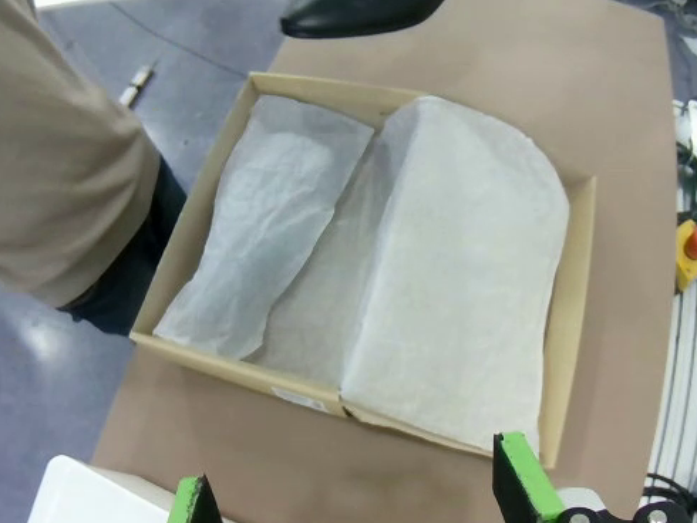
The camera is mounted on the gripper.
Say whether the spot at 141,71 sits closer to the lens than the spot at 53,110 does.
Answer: No.
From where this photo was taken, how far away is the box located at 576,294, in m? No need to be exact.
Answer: Approximately 0.51 meters.
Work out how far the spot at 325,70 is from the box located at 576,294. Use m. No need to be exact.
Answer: I'd say 0.46 meters.
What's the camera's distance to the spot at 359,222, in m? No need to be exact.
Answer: Approximately 0.61 meters.
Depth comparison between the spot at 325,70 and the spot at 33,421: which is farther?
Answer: Looks like the spot at 33,421.
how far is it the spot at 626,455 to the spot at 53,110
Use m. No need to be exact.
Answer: About 0.74 meters apart.
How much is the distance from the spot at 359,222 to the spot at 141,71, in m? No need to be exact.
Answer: Around 1.85 meters, point to point.
